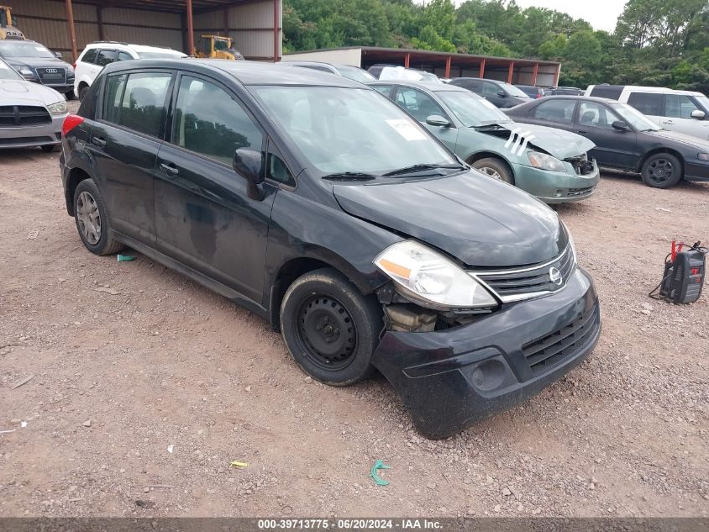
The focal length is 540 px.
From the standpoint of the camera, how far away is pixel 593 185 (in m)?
7.68

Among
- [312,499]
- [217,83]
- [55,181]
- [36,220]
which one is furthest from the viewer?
[55,181]

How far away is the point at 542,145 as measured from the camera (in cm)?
746

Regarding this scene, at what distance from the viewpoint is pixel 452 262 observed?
9.12 ft

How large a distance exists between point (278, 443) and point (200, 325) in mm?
1432

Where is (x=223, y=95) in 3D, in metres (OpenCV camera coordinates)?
(-0.87, -1.13, 3.60)

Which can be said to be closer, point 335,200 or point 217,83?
point 335,200

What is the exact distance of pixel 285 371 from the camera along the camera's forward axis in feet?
11.2

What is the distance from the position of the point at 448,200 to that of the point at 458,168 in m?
0.81

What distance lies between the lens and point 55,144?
8832 millimetres

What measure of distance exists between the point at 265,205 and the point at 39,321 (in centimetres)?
197

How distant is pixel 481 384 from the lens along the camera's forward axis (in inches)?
104

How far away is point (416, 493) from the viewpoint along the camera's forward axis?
8.29 ft

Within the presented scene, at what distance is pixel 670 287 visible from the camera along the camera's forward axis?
4.84 metres

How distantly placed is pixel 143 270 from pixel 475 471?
338 cm

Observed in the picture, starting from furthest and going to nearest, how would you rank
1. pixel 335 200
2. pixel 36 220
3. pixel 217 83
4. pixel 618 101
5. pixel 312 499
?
pixel 618 101, pixel 36 220, pixel 217 83, pixel 335 200, pixel 312 499

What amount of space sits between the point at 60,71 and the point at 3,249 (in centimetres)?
1232

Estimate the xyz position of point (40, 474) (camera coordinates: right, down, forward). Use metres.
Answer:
(-1.44, 0.96, 2.49)

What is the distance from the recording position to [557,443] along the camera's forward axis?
294 cm

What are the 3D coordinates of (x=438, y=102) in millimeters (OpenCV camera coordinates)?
(1257, -2450, 8149)

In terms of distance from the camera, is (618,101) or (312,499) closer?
(312,499)

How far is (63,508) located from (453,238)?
2.19 m
